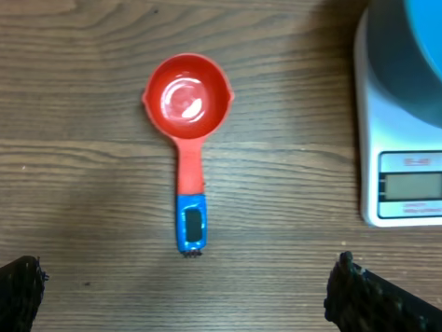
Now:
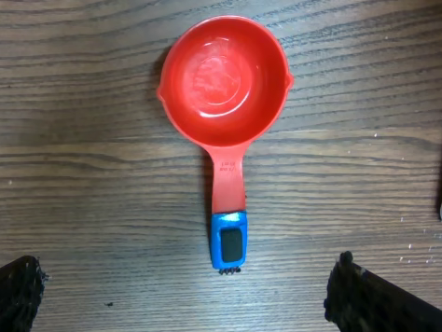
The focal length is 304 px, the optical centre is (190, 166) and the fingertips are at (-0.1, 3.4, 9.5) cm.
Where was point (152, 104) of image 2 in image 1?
[139, 117]
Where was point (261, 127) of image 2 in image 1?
[214, 126]
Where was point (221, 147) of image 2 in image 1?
[186, 140]
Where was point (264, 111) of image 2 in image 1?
[215, 115]
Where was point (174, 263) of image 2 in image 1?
[146, 246]
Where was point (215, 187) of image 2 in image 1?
[181, 173]
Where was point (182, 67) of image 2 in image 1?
[160, 86]
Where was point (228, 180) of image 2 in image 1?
[191, 167]
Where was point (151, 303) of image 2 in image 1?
[123, 285]
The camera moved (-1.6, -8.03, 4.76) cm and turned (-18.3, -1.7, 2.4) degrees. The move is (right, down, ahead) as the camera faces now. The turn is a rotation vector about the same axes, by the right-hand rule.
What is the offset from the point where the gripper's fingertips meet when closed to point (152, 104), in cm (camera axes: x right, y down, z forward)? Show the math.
Same point in image 1: (139, 117)
Lens distortion: small
Without the rotation = (139, 117) rotated by (18.3, 1.7, -2.4) degrees = (139, 11)
Disparity in y = 11 - 104 = -93 px
Pixels from centre = 11 - 166 = -155 px
Depth = (focal length · move down - pixels from centre · move ahead) / disparity = (304 · (-8.03) - (-155) · 4.76) / (-93) = (-2441.12 - (-737.8)) / (-93) = -1703.32 / (-93) = 18.3 cm
Right of the camera = (x - centre x) · depth / focal length = (152 - 190) · 18.3 / 304 = -2.3 cm
Down from the camera = (y - centre y) · depth / focal length = (104 - 166) · 18.3 / 304 = -3.7 cm
From the fingertips = (right, down, depth) - fingertips = (-2.3, -3.7, 18.3) - (-0.1, 3.4, 9.5) = (-2.2, -7.1, 8.8) cm
Between the fingers? no
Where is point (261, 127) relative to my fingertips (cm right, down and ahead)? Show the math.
Same point in image 1: (214, 126)
Lens distortion: small
Without the rotation = (214, 126) rotated by (18.3, 1.7, -2.4) degrees = (222, 17)
Disparity in y = 17 - 127 = -110 px
Pixels from centre = 17 - 166 = -149 px
Depth = (focal length · move down - pixels from centre · move ahead) / disparity = (304 · (-8.03) - (-149) · 4.76) / (-110) = (-2441.12 - (-709.24)) / (-110) = -1731.88 / (-110) = 15.7 cm
Right of the camera = (x - centre x) · depth / focal length = (261 - 190) · 15.7 / 304 = 3.7 cm
Down from the camera = (y - centre y) · depth / focal length = (127 - 166) · 15.7 / 304 = -2.0 cm
From the fingertips = (right, down, depth) - fingertips = (3.7, -2.0, 15.7) - (-0.1, 3.4, 9.5) = (3.8, -5.4, 6.2) cm
Between the fingers? no
